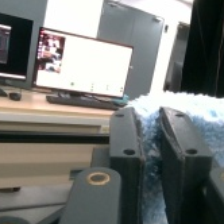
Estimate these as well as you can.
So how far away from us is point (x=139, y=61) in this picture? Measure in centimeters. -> 535.4cm or so.
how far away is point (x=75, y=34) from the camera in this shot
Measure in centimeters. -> That's 179.5cm.
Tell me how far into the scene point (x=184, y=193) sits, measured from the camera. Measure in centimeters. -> About 7.7cm.
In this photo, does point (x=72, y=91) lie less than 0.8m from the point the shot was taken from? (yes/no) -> no
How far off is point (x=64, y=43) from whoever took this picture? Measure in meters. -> Point (x=64, y=43) sits about 1.777m away.
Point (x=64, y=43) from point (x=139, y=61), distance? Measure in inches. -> About 145.7in, straight-line.
